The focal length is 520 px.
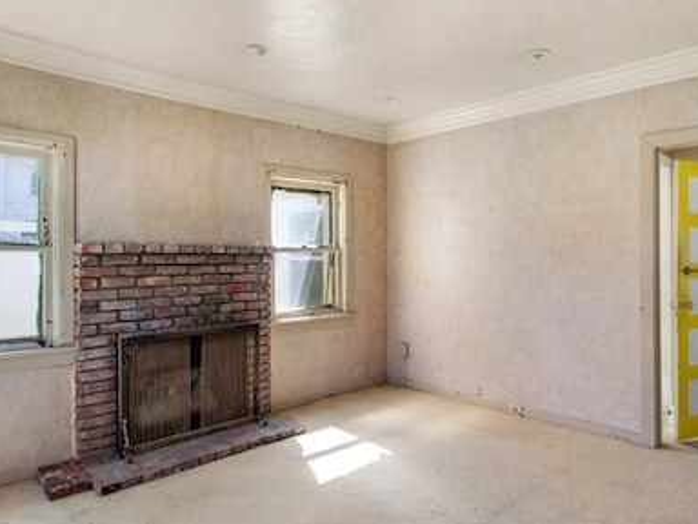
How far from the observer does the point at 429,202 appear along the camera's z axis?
5.09m

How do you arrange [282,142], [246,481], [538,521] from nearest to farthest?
1. [538,521]
2. [246,481]
3. [282,142]

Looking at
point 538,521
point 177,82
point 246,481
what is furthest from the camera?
point 177,82

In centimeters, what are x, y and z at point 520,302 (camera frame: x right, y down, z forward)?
(147, 35, 436)

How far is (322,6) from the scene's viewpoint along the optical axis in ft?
9.00

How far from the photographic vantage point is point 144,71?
374 cm

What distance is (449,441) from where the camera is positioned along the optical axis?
12.5 ft

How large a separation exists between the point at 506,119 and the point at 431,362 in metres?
2.40

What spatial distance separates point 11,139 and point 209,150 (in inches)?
52.2

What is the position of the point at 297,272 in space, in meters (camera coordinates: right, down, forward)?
(-0.48, 0.09, 4.92)

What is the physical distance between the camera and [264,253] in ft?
14.3

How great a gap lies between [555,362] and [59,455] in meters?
3.63

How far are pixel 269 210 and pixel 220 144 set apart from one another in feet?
2.25

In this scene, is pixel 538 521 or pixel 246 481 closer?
pixel 538 521

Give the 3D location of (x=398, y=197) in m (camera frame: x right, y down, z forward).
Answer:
(0.53, -0.68, 5.38)

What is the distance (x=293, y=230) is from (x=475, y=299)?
1.81m

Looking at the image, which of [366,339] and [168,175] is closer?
[168,175]

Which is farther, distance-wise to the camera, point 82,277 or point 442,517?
point 82,277

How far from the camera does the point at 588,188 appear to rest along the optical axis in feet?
12.8

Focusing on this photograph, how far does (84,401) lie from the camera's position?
11.4ft

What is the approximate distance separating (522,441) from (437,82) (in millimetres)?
2771

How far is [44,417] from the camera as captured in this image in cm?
340

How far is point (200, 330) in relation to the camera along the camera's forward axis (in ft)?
12.8
